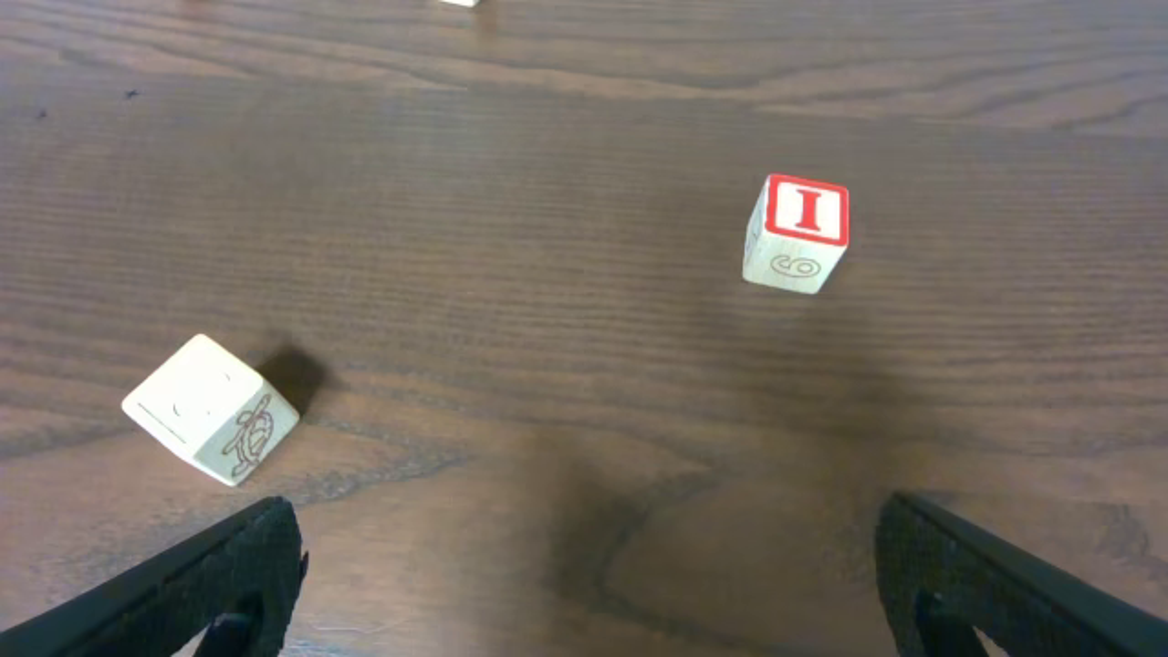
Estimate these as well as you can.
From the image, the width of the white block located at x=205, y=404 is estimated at 40 millimetres.
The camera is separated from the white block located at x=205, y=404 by 169 millimetres.
